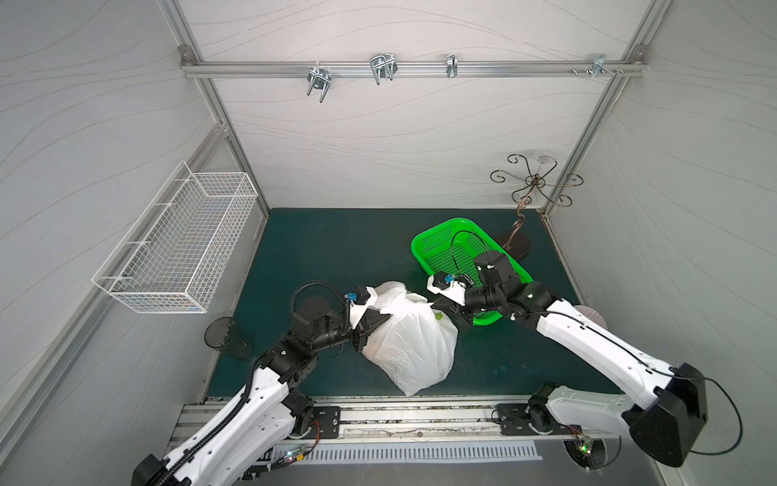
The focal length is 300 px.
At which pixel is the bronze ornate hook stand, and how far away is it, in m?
(514, 242), 1.072 m
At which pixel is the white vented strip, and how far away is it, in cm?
(533, 451), 71.5 cm
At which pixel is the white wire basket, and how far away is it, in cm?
(172, 258), 69.2 cm
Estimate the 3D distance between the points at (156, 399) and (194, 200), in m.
0.48
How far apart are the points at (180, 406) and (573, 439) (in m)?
1.00
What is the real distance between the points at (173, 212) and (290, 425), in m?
0.56
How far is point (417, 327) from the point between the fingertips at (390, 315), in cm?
7.1
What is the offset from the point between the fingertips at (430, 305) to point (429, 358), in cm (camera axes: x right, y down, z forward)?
-0.5, 12.5, -1.8
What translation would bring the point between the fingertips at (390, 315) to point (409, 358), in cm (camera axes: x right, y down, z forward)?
4.8, 11.6, 3.1
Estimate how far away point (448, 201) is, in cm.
122.5
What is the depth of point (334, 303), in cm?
59.3
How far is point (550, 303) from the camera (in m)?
0.53
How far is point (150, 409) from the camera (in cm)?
67.2
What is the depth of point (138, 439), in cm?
63.7
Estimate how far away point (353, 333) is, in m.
0.65
